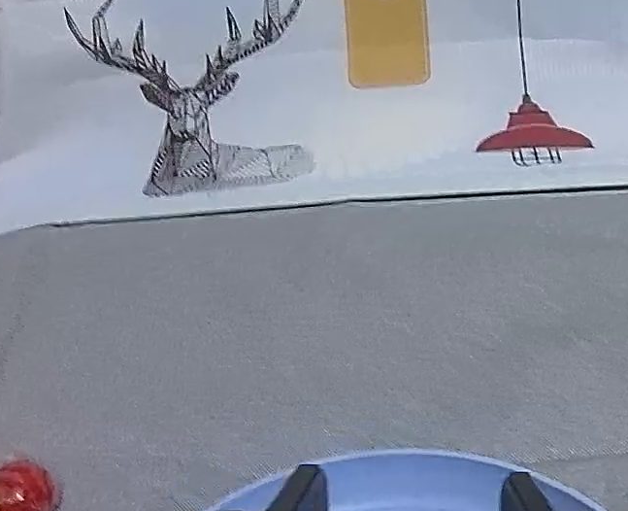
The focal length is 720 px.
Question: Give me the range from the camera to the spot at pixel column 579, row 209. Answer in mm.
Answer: 418 mm

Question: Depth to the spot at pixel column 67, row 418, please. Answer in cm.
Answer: 34.4 cm

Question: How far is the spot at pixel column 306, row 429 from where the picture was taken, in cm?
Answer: 31.5 cm

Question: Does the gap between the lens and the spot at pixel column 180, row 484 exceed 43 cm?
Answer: no

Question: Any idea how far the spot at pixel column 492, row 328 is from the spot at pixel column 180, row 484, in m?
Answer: 0.166 m

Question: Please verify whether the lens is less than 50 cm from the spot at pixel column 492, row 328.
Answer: yes

